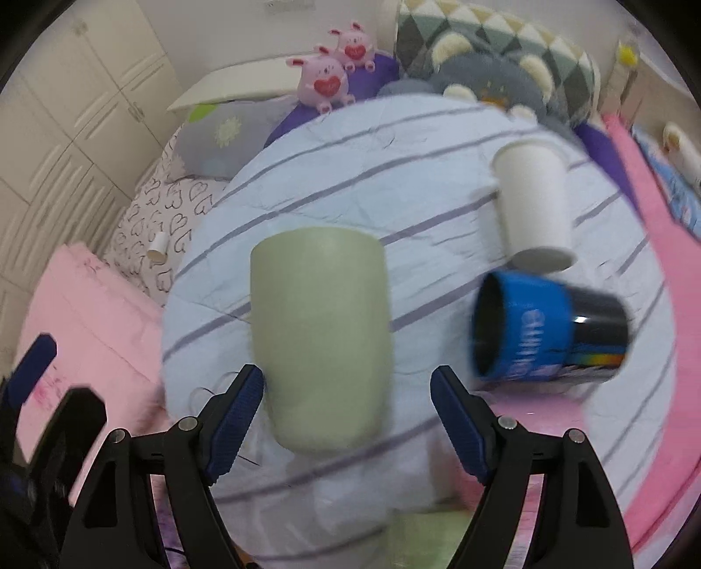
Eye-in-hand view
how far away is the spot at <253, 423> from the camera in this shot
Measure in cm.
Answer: Roughly 16.3 cm
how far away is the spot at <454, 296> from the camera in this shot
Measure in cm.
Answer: Roughly 17.7 cm
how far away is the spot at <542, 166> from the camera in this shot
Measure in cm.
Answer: Roughly 13.7 cm
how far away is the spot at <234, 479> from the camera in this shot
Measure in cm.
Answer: Roughly 15.0 cm
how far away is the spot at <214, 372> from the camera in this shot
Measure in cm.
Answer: Roughly 17.8 cm
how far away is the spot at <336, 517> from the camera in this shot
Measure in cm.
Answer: Roughly 13.6 cm
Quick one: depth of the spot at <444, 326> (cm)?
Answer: Roughly 17.1 cm
